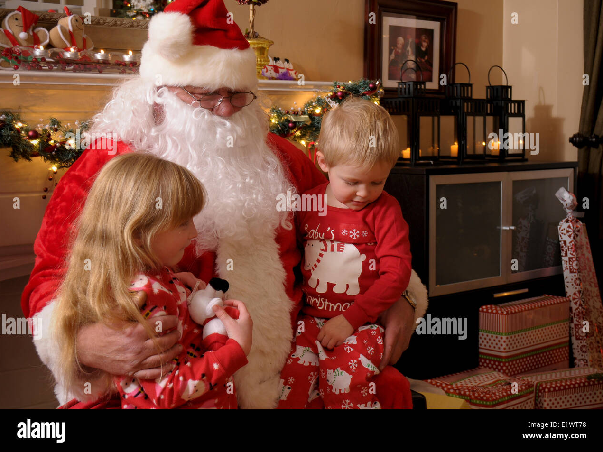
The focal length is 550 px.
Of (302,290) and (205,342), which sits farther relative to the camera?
(302,290)

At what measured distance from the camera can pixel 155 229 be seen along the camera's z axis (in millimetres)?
1255

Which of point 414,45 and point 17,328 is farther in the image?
point 414,45

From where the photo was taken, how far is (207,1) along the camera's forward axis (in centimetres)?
178

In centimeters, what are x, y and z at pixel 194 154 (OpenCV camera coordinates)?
(-33, -22, 171)

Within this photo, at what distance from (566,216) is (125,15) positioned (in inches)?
114

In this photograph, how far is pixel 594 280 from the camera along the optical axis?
337cm

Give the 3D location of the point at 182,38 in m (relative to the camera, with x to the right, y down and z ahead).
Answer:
(-0.37, -0.58, 1.70)

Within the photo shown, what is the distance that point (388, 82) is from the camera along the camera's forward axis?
363 centimetres

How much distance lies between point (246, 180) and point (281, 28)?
179cm

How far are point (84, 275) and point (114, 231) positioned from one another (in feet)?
0.42

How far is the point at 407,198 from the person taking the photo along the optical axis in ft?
9.93

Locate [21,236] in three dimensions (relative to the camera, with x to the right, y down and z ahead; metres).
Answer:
(-1.24, 0.05, 2.45)

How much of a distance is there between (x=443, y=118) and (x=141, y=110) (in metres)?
2.73

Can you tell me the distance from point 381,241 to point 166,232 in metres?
0.72

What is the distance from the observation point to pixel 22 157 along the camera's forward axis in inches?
92.5

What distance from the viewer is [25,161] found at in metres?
2.42

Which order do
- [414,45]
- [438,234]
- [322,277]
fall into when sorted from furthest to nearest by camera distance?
[414,45] → [438,234] → [322,277]

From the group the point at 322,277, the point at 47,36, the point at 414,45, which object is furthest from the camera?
the point at 414,45

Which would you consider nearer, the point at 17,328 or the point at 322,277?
the point at 322,277

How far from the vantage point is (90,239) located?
1.27 meters

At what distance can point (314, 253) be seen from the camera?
5.90 ft

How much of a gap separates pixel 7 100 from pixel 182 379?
66.7 inches
